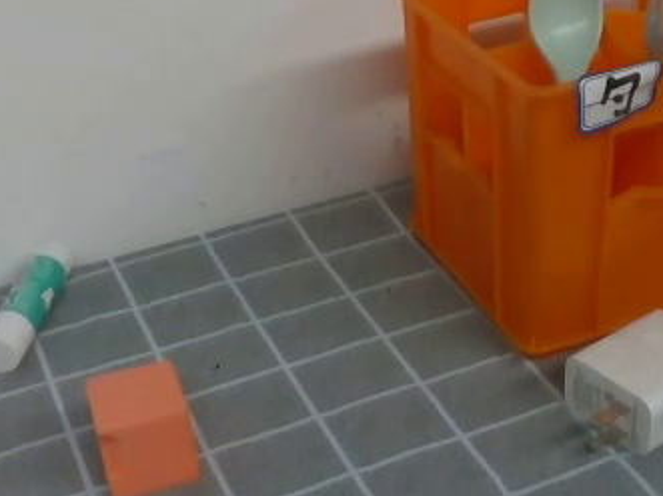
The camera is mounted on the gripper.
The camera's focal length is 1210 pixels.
The spot at [345, 73]: more than 300 mm from the lens or not?
[a] Yes
[b] No
a
The spot at [267, 73]: more than 1000 mm from the lens or not?
[a] Yes
[b] No
b
The spot at [163, 127]: more than 300 mm from the lens or not?
[a] No
[b] Yes
b
The spot at [531, 417]: more than 300 mm from the lens or not?
[a] No
[b] Yes
b
The spot at [265, 353]: more than 400 mm from the lens or not?
[a] No
[b] Yes
b
The spot at [501, 171]: more than 800 mm from the lens or not?
[a] No
[b] Yes
a
please estimate depth for the spot at [89, 479]
[a] 231 mm
[b] 495 mm
b
Report the point-to-point distance between the spot at [267, 73] and the spot at [531, 417].
[a] 376 mm
[b] 231 mm
b
